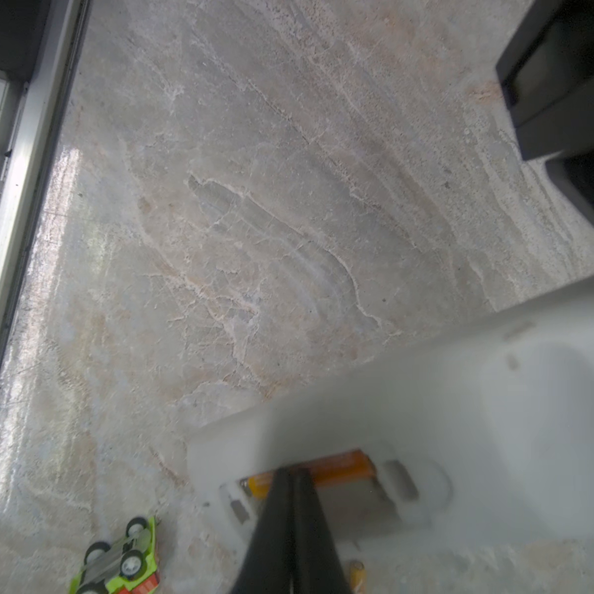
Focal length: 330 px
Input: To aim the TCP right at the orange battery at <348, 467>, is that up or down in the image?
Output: up
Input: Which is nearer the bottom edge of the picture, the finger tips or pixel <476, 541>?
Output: pixel <476, 541>
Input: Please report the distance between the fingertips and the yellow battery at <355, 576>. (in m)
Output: 0.207 m
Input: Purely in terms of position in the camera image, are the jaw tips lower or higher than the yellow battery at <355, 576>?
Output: higher
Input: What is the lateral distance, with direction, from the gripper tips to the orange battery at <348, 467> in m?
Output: right: 0.015 m
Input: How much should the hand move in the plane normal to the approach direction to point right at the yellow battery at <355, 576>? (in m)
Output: right: 0.048 m, down: 0.190 m
